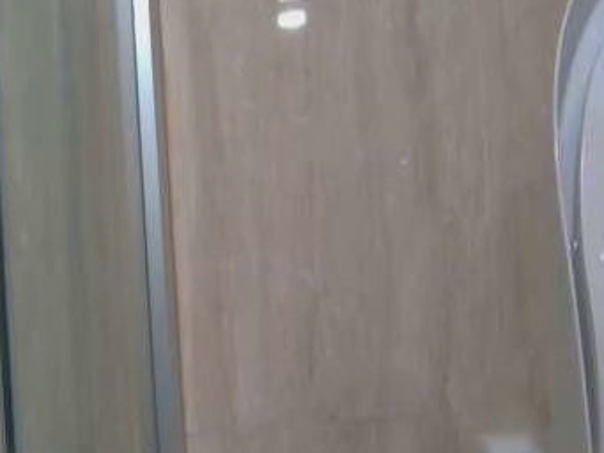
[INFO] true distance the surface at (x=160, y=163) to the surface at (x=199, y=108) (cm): 7.8
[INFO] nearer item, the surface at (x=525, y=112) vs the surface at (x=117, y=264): surface at (x=117, y=264)
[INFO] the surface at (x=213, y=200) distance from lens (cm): 73.4
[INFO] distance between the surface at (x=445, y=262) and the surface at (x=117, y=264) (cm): 39.5
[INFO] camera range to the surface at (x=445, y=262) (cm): 71.6
